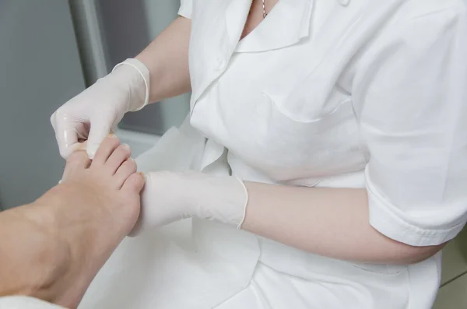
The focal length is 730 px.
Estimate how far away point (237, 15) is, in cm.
90.5
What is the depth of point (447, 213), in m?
0.81
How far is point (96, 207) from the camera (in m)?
0.85
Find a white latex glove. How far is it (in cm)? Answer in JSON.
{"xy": [191, 200], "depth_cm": 89.9}
